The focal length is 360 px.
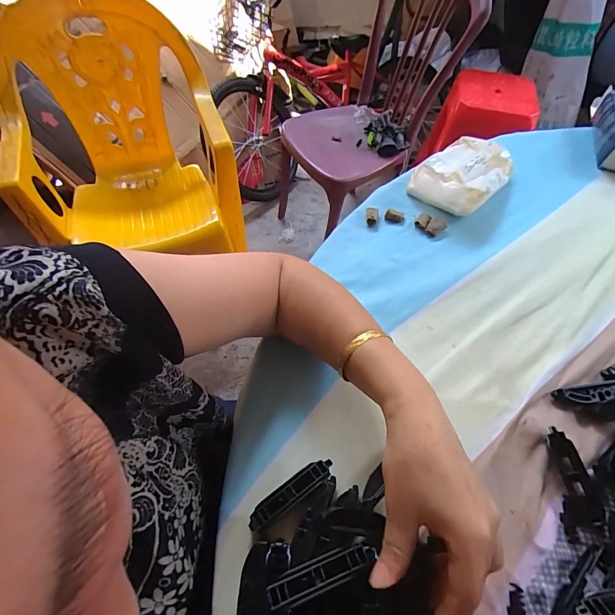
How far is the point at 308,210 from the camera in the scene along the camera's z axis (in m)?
1.74

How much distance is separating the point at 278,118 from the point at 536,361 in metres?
1.75

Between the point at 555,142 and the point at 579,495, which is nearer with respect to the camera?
the point at 579,495

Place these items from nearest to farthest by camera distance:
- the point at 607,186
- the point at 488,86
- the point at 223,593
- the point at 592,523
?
the point at 223,593, the point at 592,523, the point at 607,186, the point at 488,86

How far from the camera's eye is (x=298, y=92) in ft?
7.23

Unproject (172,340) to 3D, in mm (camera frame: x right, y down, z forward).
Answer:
(-105, 25, 276)

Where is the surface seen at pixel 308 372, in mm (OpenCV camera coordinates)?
(1, 66, 365)

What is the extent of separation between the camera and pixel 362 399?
356mm

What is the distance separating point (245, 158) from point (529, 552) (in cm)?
175.4

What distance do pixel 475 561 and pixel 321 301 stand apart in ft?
0.69

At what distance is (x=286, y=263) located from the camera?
1.174ft

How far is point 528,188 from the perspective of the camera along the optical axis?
1.747 feet

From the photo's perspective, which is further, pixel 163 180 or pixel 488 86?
pixel 488 86

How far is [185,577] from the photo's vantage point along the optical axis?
25.3cm

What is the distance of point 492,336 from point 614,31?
2.44 metres

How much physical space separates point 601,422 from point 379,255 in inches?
11.41

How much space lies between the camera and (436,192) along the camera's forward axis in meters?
0.49

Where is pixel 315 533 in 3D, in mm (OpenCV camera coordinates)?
(7, 183, 288)

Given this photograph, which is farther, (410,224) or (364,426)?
(410,224)

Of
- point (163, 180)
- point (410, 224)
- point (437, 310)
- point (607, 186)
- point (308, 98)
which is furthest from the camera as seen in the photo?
point (308, 98)

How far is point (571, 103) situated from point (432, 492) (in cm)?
236.3

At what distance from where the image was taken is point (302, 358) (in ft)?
1.21

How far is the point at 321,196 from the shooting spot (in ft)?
5.88
